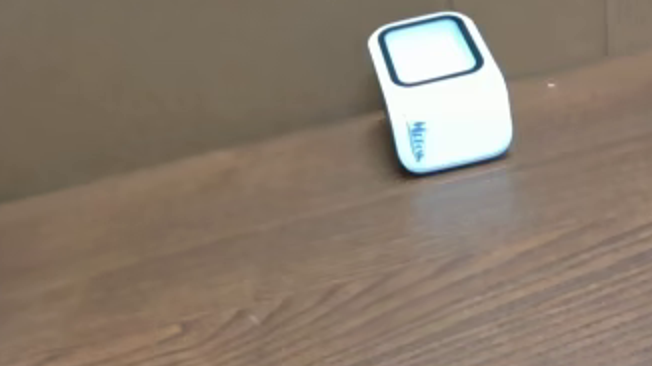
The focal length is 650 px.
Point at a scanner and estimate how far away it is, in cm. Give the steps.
Position in the image: (441, 95)
Edges: (384, 105), (502, 77)
Apparent span = sqrt((502 - 384)^2 + (105 - 77)^2) = 121 px
Actual span: about 9.1 cm
Distance from the camera = focal length * actual span / apparent span = 650 * 9.1 / 121 = 48.9 cm
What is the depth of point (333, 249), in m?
0.442
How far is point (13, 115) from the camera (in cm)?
62.3
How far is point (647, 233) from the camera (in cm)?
38.9
